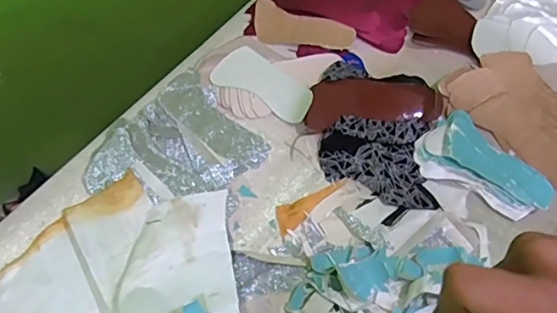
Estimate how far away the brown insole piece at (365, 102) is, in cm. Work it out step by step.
Edges: (305, 114), (443, 100)
Real span: about 20.5 cm
Span in the image = sqrt((443 - 305)^2 + (114 - 100)^2) = 139 px
Focal length: about 530 px
Depth = focal length * real span / span in the image = 530 * 20.5 / 139 = 78.2 cm
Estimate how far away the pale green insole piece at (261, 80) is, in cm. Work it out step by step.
Edges: (221, 60), (310, 106)
Real span: about 15.0 cm
Span in the image = sqrt((310 - 221)^2 + (106 - 60)^2) = 100 px
Depth = focal length * real span / span in the image = 530 * 15.0 / 100 = 79.5 cm
